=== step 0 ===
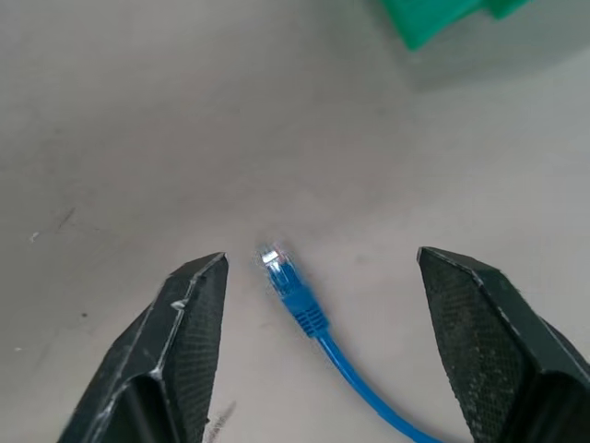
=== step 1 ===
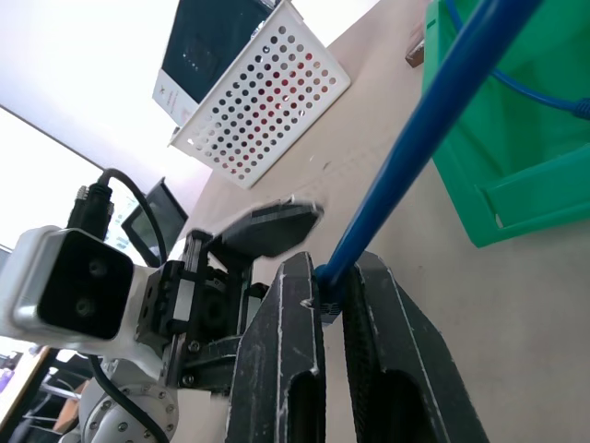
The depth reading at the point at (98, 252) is 16 centimeters.
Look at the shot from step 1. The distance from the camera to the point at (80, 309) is 15 centimeters.
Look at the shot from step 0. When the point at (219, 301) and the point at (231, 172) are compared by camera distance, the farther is the point at (231, 172).
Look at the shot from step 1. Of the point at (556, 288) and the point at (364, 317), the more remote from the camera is the point at (556, 288).
